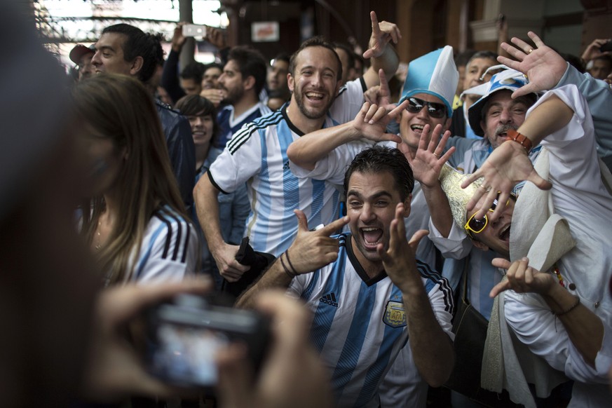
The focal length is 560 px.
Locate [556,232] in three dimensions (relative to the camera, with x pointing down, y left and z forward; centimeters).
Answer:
(10, -88, 199)

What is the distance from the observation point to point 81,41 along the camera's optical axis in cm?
254

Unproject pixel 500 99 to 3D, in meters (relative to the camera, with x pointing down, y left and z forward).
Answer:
(-0.52, -0.96, 2.80)

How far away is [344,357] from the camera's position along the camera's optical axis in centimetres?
218

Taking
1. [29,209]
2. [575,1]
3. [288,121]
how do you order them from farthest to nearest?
1. [575,1]
2. [288,121]
3. [29,209]

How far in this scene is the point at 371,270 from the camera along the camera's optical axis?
2244 mm

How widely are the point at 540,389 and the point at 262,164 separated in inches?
66.7

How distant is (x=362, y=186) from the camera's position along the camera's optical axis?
2314 millimetres

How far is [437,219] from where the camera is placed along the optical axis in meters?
2.53

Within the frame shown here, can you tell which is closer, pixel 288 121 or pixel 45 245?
pixel 45 245

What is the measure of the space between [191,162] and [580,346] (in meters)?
2.17

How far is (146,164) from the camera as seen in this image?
5.27 ft

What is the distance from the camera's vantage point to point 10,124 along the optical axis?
521mm

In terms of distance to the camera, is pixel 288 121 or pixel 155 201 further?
pixel 288 121

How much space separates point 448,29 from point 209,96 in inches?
300

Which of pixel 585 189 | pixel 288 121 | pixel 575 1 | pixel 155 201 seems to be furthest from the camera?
pixel 575 1

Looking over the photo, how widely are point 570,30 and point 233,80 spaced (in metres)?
4.95

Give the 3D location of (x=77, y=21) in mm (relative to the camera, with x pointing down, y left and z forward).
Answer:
(-1001, 1252, 3090)

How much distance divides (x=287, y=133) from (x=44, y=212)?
8.37ft

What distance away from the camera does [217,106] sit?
5.17 metres

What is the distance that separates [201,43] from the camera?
48.3ft

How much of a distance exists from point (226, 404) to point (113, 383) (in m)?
0.18
